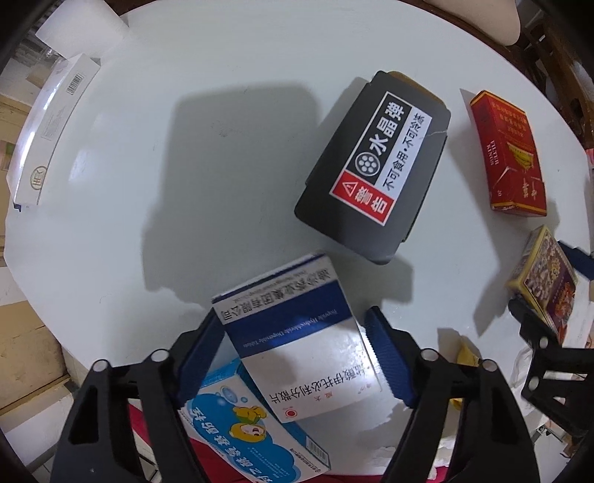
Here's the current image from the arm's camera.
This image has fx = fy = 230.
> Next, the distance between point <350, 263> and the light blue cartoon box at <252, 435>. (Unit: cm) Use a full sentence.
The vector from point <350, 263> to the light blue cartoon box at <252, 435> has a length of 12.0 cm.
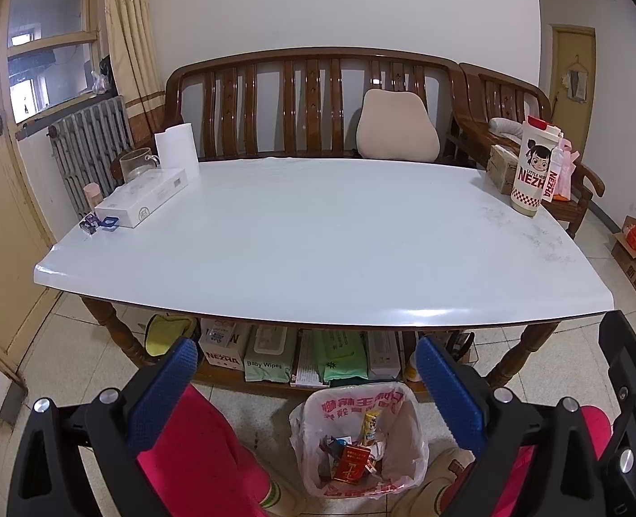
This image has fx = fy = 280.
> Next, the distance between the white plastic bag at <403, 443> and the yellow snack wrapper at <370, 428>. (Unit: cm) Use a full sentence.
The vector from the white plastic bag at <403, 443> to the yellow snack wrapper at <370, 428> has a length of 11.2 cm.
